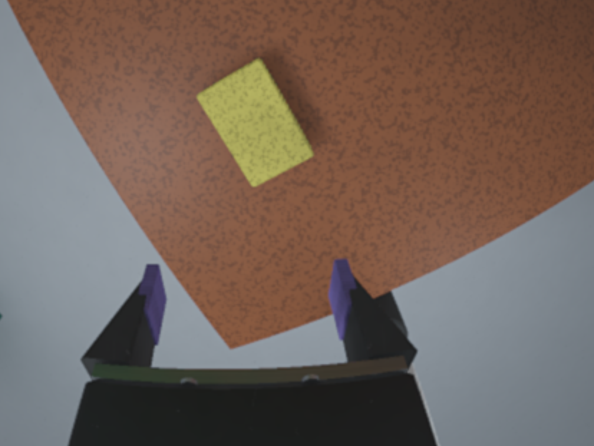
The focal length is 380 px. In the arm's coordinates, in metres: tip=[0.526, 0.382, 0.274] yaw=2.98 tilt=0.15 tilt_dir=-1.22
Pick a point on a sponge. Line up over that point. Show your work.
Sponge: at (256, 122)
Where the gripper would land: (261, 136)
Error right in the picture ≈ -0.005 m
Error up in the picture ≈ 0.013 m
Picture right, in the arm's axes = (cos(yaw), sin(yaw)) = (cos(2.98), sin(2.98)) = (-0.987, 0.161)
Picture up, in the arm's axes = (-sin(yaw), cos(yaw)) = (-0.161, -0.987)
Move = error right × picture right + error up × picture up = -0.005 × (-0.987, 0.161) + 0.013 × (-0.161, -0.987) = (0.003, -0.014) m
Target = tip + move = (0.526, 0.382) + (0.003, -0.014) = (0.529, 0.368) m
Length of the move = √(0.003² + (-0.014)²) = 0.014 m
Lined up to begin with (within 0.02 m)? 0.014 < 0.02, so yes
